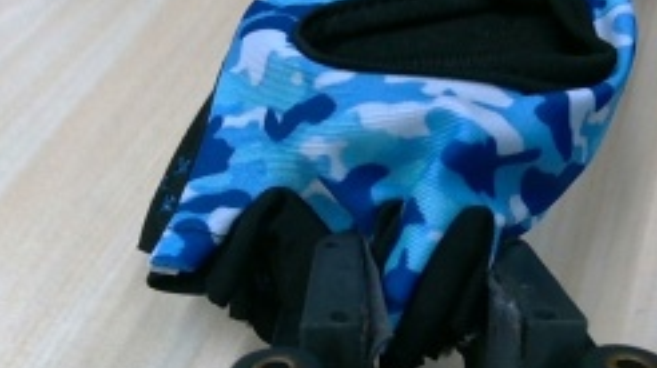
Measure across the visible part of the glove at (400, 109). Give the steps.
Actual size ≈ 6.0 cm
Edges: (237, 30), (564, 189)
Apparent size = √((564 - 237)² + (189 - 30)²) = 364 px
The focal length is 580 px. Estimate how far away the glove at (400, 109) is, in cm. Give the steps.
Depth = focal length · actual size / apparent size = 580 · 6.0 / 364 = 9.6 cm
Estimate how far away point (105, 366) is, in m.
0.135
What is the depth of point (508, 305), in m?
0.078
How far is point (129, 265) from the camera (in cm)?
14.9
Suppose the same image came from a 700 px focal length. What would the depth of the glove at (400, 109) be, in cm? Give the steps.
Depth = focal length · actual size / apparent size = 700 · 6.0 / 364 = 11.5 cm
